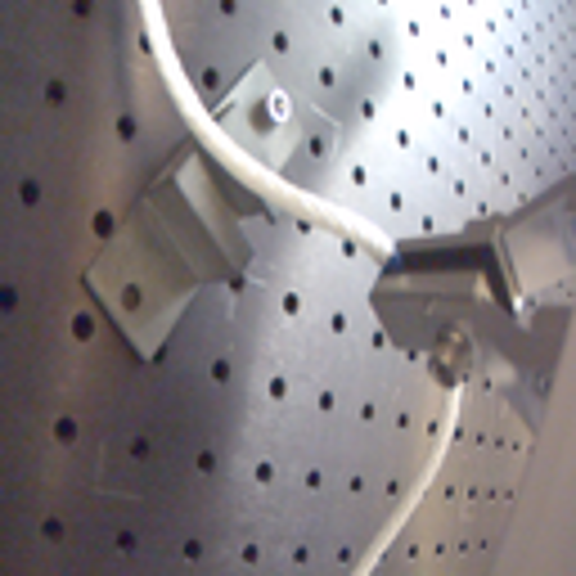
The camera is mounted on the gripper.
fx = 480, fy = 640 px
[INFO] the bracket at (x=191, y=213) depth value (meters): 0.129
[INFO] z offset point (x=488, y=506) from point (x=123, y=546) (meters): 0.124
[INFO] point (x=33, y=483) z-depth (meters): 0.124
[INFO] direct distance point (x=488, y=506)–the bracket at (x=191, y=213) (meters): 0.238
